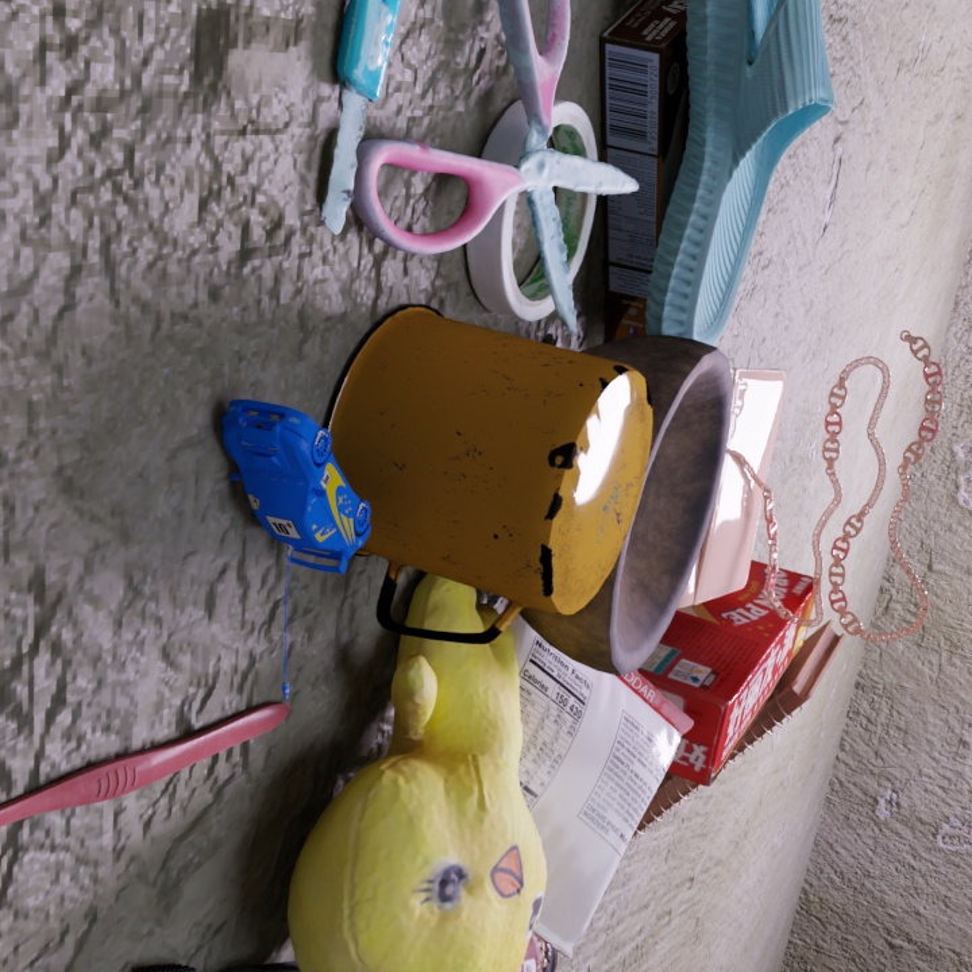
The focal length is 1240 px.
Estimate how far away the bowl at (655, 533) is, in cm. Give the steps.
Endpoints: (675, 336), (591, 668)
Actual size ≈ 16.4 cm
Size in the image = √((675 − 591)² + (668 − 336)²) = 342 px
Distance = focal length × actual size / size in the image = 1240 × 16.4 / 342 = 59.5 cm
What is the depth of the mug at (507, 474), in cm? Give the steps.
Endpoints: (435, 309), (435, 639)
Actual size ≈ 12.5 cm
Size in the image = 639 − 309 = 330 px
Distance = focal length × actual size / size in the image = 1240 × 12.5 / 330 = 47.0 cm
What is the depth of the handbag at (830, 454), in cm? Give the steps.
Endpoints: (903, 331), (903, 638)
Actual size ≈ 18.9 cm
Size in the image = 638 − 331 = 307 px
Distance = focal length × actual size / size in the image = 1240 × 18.9 / 307 = 76.3 cm
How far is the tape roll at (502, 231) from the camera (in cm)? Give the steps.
Endpoints: (561, 101), (525, 322)
Actual size ≈ 9.6 cm
Size in the image = √((561 − 525)² + (322 − 101)²) = 224 px
Distance = focal length × actual size / size in the image = 1240 × 9.6 / 224 = 53.1 cm
